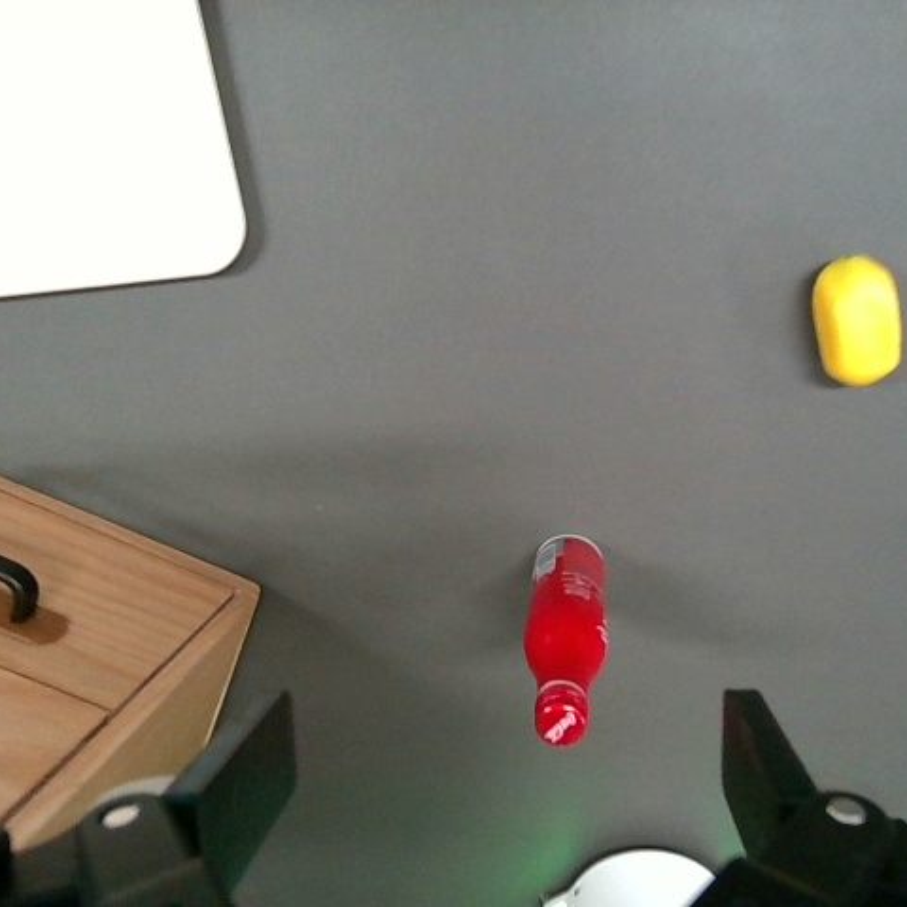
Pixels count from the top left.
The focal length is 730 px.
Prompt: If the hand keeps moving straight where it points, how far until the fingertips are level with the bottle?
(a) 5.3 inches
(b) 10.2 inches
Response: b

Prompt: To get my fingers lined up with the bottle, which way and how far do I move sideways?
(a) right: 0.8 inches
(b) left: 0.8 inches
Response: a

